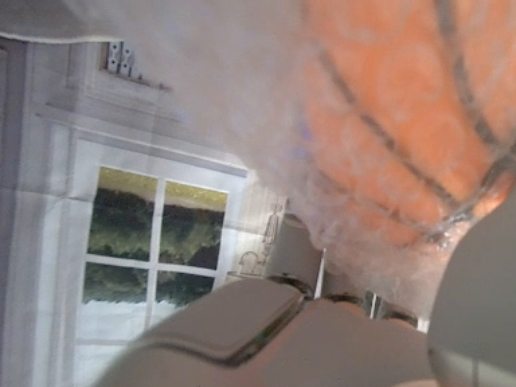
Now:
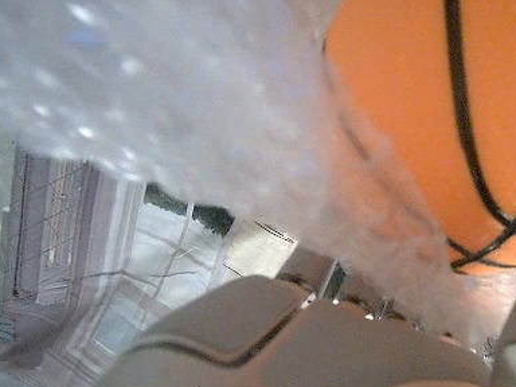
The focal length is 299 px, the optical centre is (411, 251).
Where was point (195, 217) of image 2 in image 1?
[160, 297]
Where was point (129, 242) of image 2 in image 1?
[68, 363]
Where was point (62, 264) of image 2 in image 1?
out of view
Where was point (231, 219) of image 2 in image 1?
[209, 284]
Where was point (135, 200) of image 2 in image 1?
[68, 304]
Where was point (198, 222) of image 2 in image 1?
[165, 303]
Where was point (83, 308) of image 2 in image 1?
out of view
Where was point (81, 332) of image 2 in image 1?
out of view
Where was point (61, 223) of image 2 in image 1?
out of view
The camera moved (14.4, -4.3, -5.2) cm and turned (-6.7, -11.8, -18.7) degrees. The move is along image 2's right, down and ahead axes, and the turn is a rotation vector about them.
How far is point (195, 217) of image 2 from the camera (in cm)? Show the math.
Same point in image 1: (160, 297)
Lens distortion: small
Corrected for the turn = (160, 297) rotated by (6.7, 11.8, 18.7) degrees = (253, 196)
Parallax in x = 253 - 195 = 58 px
Pixels from centre = 253 - 411 = -158 px
Depth = (focal length * move right - pixels from centre * move ahead) / parallax = (299 * 14.4 - (-158) * (-5.2)) / 58 = (4305.6 - 821.6) / 58 = 3484 / 58 = 60.1 cm
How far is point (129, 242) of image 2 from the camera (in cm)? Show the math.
Same point in image 1: (68, 363)
Lens distortion: small, but non-square pixels can throw off triangulation
Depth by eye ≈ 60.3 cm
